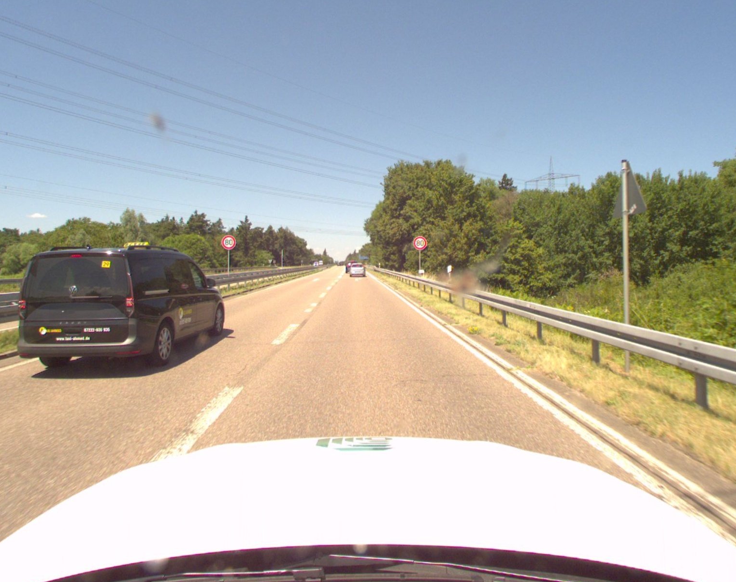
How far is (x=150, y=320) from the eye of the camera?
649cm

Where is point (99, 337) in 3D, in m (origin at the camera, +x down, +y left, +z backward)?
(0.51, 3.01, -5.16)

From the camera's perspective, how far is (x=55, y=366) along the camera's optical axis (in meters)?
4.63

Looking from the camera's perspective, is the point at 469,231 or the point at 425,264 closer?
the point at 469,231

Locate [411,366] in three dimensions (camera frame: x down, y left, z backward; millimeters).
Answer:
(1069, -619, -6960)

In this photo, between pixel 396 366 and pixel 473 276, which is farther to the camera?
pixel 473 276

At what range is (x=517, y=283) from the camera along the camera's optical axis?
44922mm

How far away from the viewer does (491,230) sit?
45336 millimetres

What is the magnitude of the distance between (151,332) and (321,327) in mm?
5110

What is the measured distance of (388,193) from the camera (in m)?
62.3

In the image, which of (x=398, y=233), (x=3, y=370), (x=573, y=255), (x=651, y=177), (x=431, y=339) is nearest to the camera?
(x=3, y=370)

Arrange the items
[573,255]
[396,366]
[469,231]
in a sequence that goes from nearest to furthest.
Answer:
[396,366]
[469,231]
[573,255]

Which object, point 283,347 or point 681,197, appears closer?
point 283,347

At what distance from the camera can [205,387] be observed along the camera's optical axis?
232 inches

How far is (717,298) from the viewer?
7.70m

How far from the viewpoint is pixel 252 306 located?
1684 centimetres

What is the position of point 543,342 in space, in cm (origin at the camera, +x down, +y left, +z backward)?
(89, -312, -861)

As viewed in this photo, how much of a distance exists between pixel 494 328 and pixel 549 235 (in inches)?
1998

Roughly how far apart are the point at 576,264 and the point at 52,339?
58.5 meters

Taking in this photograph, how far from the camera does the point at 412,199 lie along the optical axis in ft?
163

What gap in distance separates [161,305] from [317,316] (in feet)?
22.0

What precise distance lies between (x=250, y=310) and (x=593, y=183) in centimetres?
5150

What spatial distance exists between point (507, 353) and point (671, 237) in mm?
55752
